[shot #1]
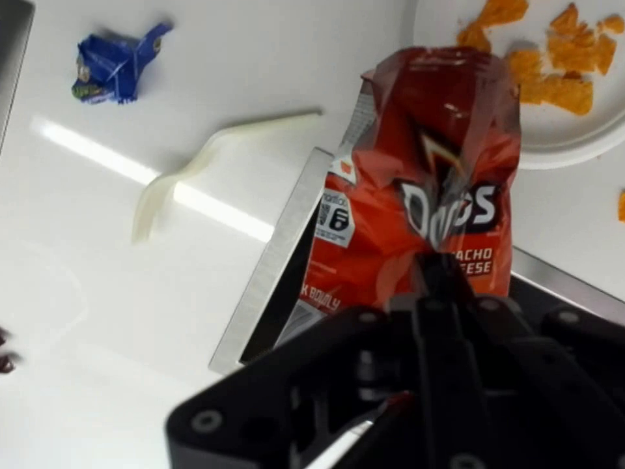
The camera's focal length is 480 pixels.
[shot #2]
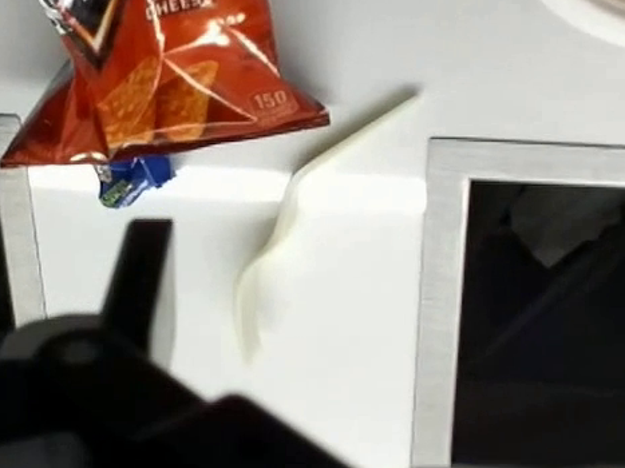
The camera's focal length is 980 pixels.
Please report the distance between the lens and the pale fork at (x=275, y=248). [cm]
around 43.7 centimetres
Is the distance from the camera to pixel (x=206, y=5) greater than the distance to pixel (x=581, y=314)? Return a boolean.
false
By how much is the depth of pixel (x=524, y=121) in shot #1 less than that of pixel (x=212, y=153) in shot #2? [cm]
15.1 centimetres
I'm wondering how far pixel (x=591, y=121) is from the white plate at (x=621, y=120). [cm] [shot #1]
around 1.6 centimetres
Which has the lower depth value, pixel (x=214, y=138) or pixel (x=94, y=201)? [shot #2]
pixel (x=214, y=138)
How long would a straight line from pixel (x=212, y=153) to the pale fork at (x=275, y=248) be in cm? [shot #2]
around 5.0 centimetres
